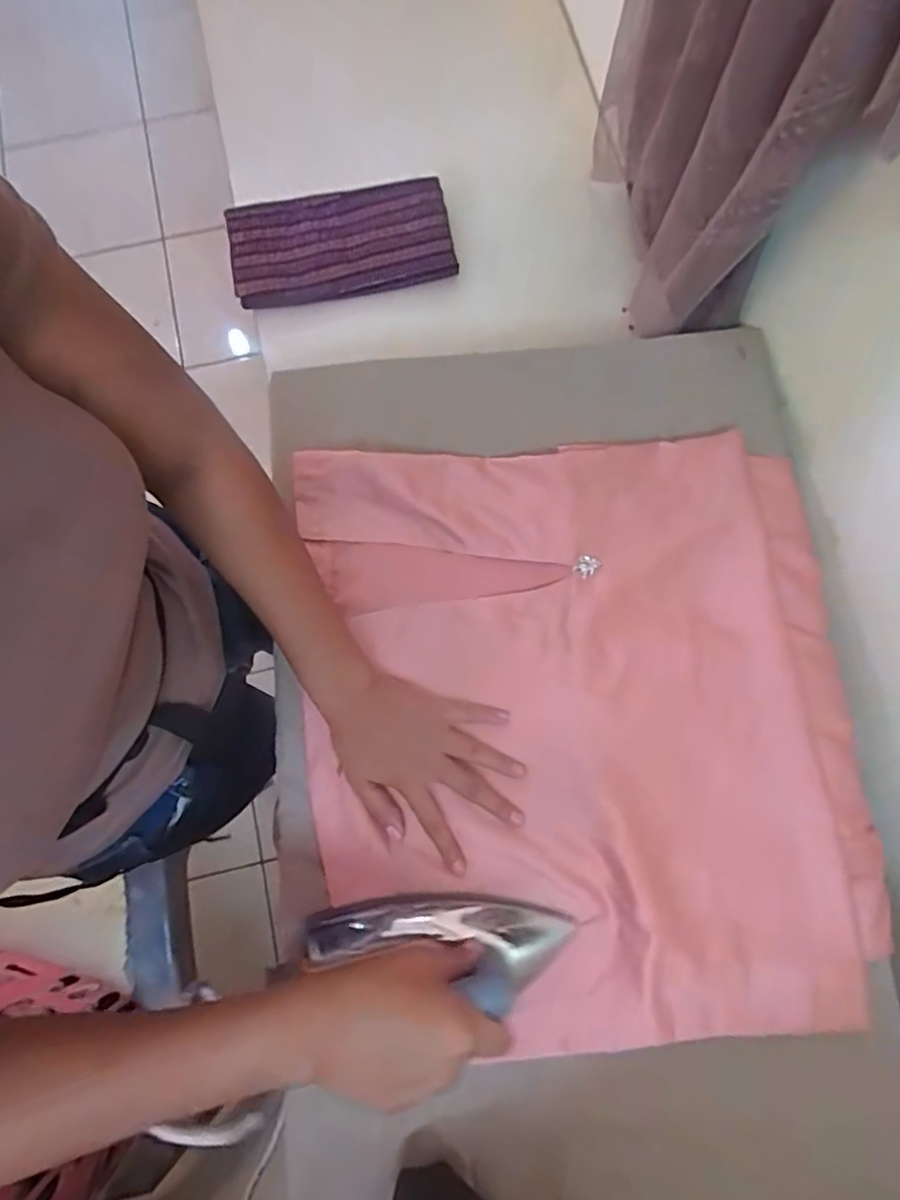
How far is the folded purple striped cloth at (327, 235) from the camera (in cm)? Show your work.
Edge pixels: (230, 263), (450, 227)
Actual span ~ 27.3 cm
Span in pixels = sqrt((450 - 230)**2 + (263 - 227)**2) = 223 px
Focal length ~ 590 px
Depth = focal length * actual span / span in pixels = 590 * 27.3 / 223 = 72.2 cm
